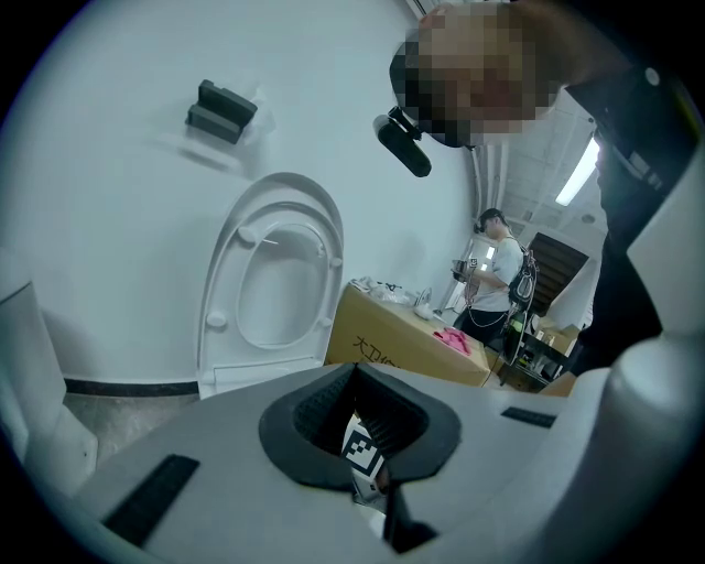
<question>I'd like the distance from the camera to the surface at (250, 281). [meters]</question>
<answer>About 0.377 meters.</answer>
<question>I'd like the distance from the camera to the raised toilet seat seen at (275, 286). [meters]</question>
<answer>About 0.431 meters.</answer>
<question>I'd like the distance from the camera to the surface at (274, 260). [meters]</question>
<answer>About 0.410 meters.</answer>
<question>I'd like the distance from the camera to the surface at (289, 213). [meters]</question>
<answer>About 0.364 meters.</answer>
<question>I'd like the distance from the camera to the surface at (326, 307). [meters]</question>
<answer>About 0.502 meters.</answer>
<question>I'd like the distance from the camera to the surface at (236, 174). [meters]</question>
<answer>About 0.403 meters.</answer>
